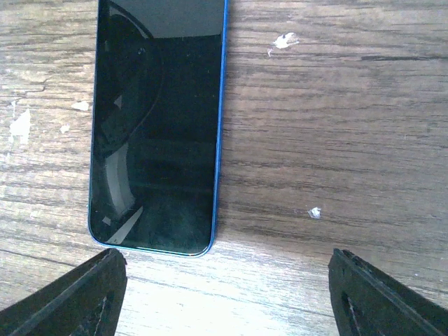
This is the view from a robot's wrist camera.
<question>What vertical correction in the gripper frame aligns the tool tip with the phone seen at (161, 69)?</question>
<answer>0.058 meters up</answer>
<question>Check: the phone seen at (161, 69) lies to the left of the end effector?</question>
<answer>yes</answer>
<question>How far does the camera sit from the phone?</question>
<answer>0.139 meters</answer>
